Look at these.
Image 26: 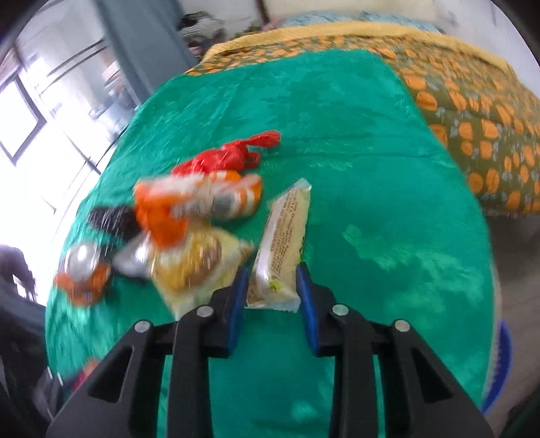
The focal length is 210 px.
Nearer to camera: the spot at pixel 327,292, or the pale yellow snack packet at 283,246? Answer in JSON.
{"value": "spot at pixel 327,292"}

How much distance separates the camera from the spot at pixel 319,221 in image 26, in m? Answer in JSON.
{"value_m": 0.158}

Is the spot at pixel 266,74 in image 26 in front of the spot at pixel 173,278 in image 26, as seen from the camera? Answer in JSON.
{"value": false}

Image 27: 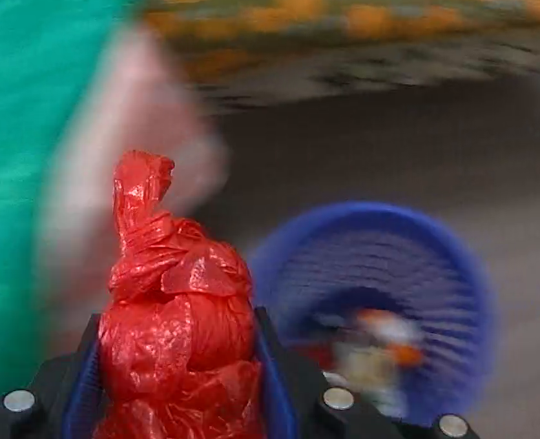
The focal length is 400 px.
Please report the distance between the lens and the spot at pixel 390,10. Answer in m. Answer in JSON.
{"value_m": 0.438}

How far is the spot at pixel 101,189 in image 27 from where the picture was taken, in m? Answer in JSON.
{"value_m": 0.205}

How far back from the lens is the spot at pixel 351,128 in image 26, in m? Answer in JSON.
{"value_m": 0.209}

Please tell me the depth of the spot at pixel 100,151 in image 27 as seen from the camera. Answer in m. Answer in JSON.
{"value_m": 0.218}

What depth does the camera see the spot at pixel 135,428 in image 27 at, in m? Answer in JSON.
{"value_m": 0.085}

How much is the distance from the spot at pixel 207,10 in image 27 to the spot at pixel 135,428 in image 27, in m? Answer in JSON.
{"value_m": 0.483}

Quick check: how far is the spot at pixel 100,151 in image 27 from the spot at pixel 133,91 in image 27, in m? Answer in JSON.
{"value_m": 0.065}

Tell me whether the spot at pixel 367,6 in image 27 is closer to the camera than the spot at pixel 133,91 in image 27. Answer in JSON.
{"value": false}

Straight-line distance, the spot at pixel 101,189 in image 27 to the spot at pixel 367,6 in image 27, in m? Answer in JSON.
{"value_m": 0.407}

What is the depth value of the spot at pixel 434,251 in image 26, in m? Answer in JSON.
{"value_m": 0.115}

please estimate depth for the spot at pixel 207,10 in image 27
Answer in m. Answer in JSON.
{"value_m": 0.449}

